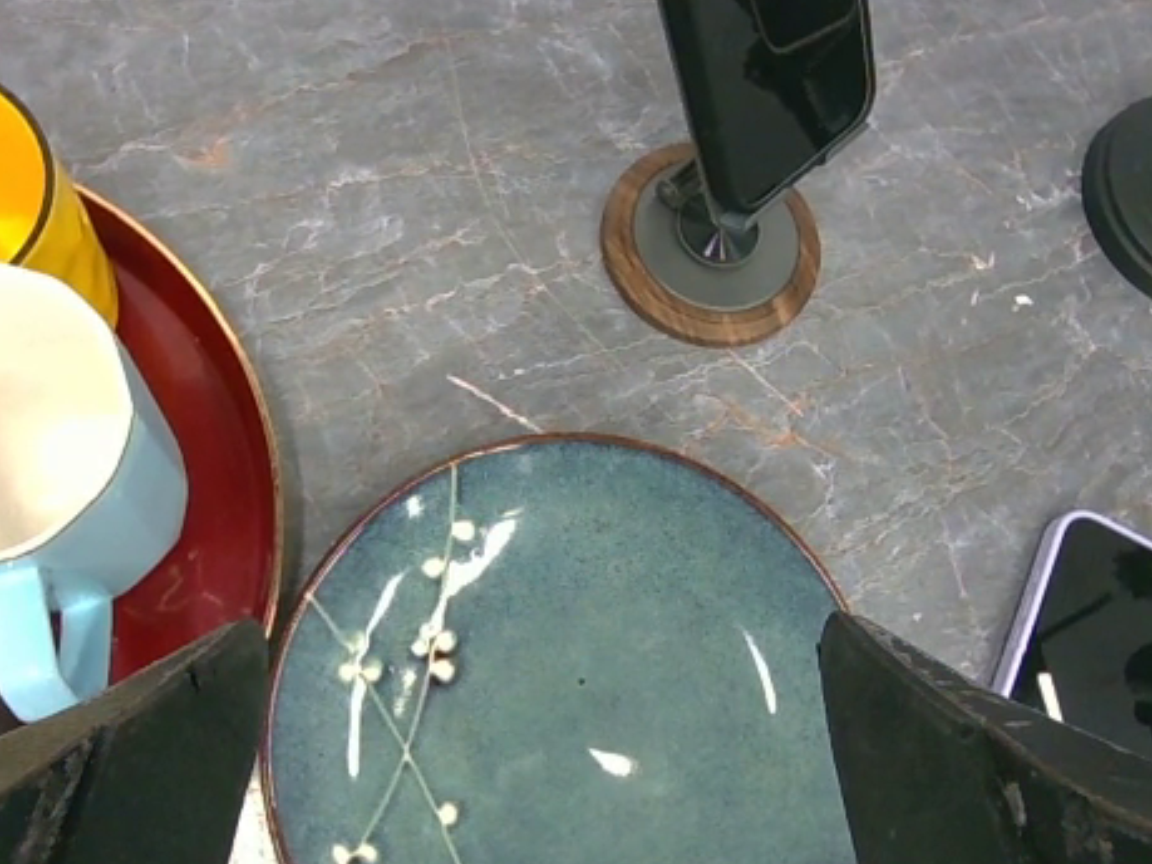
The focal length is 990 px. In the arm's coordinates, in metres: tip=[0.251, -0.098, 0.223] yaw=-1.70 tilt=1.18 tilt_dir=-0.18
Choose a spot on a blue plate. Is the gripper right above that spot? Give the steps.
Blue plate: at (565, 769)
Going straight down, the gripper lands at: (468, 743)
Error right in the image ≈ 0.034 m
Error up in the image ≈ -0.009 m
Image right, in the arm's axes = (cos(yaw), sin(yaw)) = (cos(-1.70), sin(-1.70)) = (-0.129, -0.992)
Image up, in the arm's axes = (-sin(yaw), cos(yaw)) = (0.992, -0.129)
Move = error right * image right + error up * image up = 0.034 * (-0.129, -0.992) + (-0.009) * (0.992, -0.129) = (-0.013, -0.033) m
Target = tip + move = (0.251, -0.098) + (-0.013, -0.033) = (0.238, -0.131) m
Length of the move = sqrt((-0.013)^2 + (-0.033)^2) = 0.035 m
Lined up (within 0.02 m)? 0.035 >= 0.02, so no
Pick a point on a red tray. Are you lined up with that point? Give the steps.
Red tray: at (227, 478)
Going straight down, the gripper lands at: (468, 743)
Error right in the image ≈ -0.089 m
Error up in the image ≈ 0.091 m
Image right, in the arm's axes = (cos(yaw), sin(yaw)) = (cos(-1.70), sin(-1.70)) = (-0.129, -0.992)
Image up, in the arm's axes = (-sin(yaw), cos(yaw)) = (0.992, -0.129)
Move = error right * image right + error up * image up = -0.089 * (-0.129, -0.992) + 0.091 * (0.992, -0.129) = (0.102, 0.077) m
Target = tip + move = (0.251, -0.098) + (0.102, 0.077) = (0.353, -0.021) m
Length of the move = sqrt(0.102^2 + 0.077^2) = 0.128 m
Lined up (within 0.02 m)? 0.128 >= 0.02, so no
